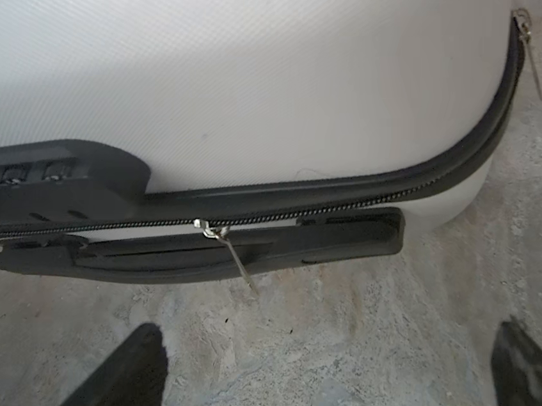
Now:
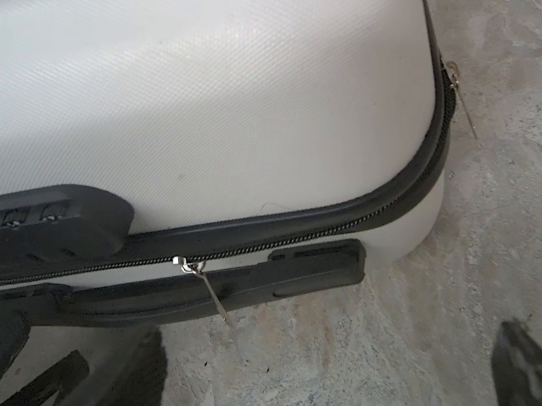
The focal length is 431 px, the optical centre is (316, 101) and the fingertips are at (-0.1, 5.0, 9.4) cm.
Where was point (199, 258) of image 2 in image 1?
[223, 223]
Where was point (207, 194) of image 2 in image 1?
[234, 155]
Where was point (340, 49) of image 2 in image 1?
out of view
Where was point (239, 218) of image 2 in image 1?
[269, 183]
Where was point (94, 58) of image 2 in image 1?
out of view
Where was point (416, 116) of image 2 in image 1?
[486, 74]
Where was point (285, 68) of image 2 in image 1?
[345, 6]
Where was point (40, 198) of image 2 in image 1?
[42, 154]
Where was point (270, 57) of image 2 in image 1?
out of view
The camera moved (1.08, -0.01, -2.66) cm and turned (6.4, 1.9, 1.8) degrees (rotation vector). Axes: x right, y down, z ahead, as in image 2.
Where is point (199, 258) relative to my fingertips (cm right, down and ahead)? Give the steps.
In image 1: (223, 223)
Lens distortion: small, but non-square pixels can throw off triangulation
Depth by eye ≈ 18.3 cm
Right of the camera ≈ -4.9 cm
Down from the camera ≈ 6.2 cm
From the fingertips = (right, down, depth) - fingertips = (-4.9, 6.2, 18.3) - (-0.1, 5.0, 9.4) = (-4.8, 1.2, 8.9) cm
Between the fingers? no
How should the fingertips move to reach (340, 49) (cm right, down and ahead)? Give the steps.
In image 1: out of view, so can't triangulate
Depth by eye ≈ 11.6 cm
Right of the camera = (x - centre x) * depth / focal length = (340 - 316) * 11.6 / 431 = 0.6 cm
Down from the camera = (y - centre y) * depth / focal length = (49 - 101) * 11.6 / 431 = -1.4 cm
From the fingertips = (right, down, depth) - fingertips = (0.6, -1.4, 11.6) - (-0.1, 5.0, 9.4) = (0.7, -6.4, 2.2) cm
Between the fingers? no
